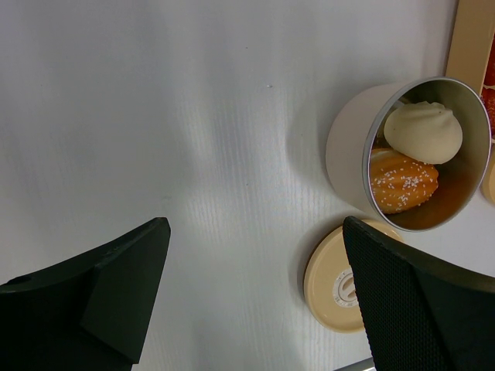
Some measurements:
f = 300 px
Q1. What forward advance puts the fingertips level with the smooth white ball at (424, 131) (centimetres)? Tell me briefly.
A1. The axial distance from the jaws to the smooth white ball at (424, 131) is 9.8 cm.

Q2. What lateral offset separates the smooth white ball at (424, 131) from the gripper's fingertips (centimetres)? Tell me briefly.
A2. Taken left-right from the claw, the smooth white ball at (424, 131) is located 12.9 cm right.

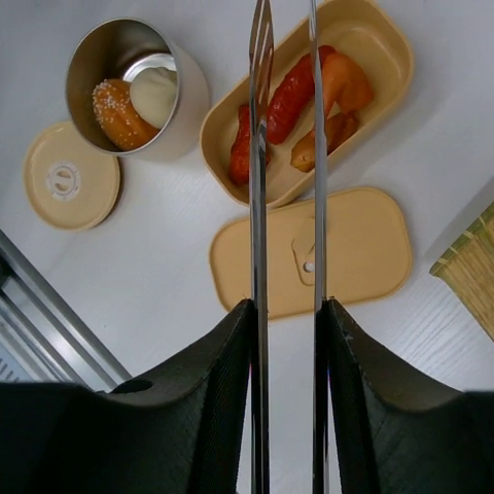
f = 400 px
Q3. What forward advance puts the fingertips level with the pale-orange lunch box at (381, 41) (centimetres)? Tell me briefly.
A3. The axial distance from the jaws to the pale-orange lunch box at (381, 41) is 27.7 cm.

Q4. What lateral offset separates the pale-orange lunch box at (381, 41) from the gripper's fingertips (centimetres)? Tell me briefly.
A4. Taken left-right from the claw, the pale-orange lunch box at (381, 41) is located 7.6 cm right.

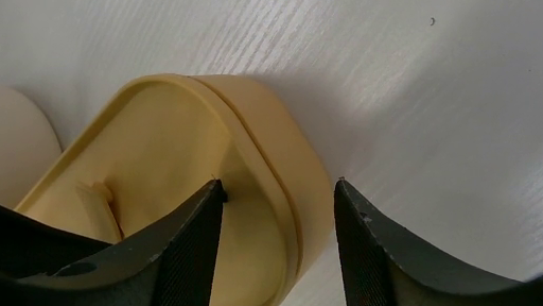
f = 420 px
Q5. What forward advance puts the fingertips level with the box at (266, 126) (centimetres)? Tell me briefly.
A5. The axial distance from the jaws to the box at (266, 126) is 1.8 cm.

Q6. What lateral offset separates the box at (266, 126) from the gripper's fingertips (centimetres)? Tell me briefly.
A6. Taken left-right from the claw, the box at (266, 126) is located 0.4 cm left.

